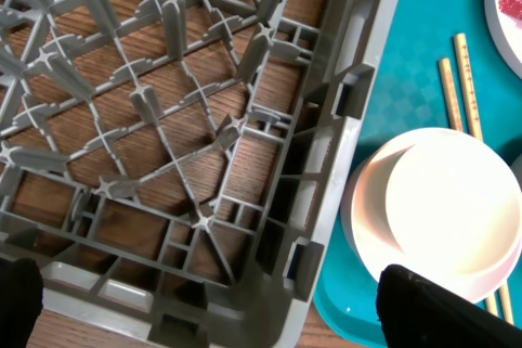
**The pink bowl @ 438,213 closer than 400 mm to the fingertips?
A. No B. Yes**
B.

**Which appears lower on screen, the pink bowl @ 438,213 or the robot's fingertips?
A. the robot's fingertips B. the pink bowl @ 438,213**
A.

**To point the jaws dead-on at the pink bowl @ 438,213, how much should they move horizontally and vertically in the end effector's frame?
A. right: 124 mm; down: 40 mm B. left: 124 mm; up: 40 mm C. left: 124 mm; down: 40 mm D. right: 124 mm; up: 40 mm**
A.

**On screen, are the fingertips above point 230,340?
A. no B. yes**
B.

